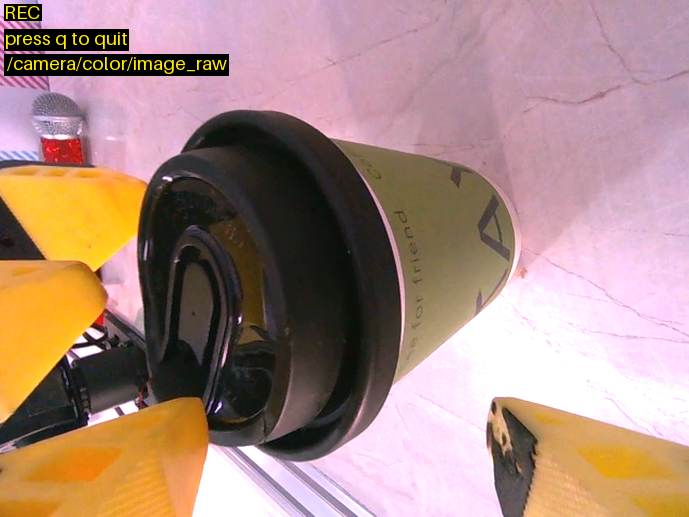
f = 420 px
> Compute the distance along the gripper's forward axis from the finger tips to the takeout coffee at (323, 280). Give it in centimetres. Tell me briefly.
Approx. 0.7 cm.
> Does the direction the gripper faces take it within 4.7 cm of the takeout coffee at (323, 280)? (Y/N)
Y
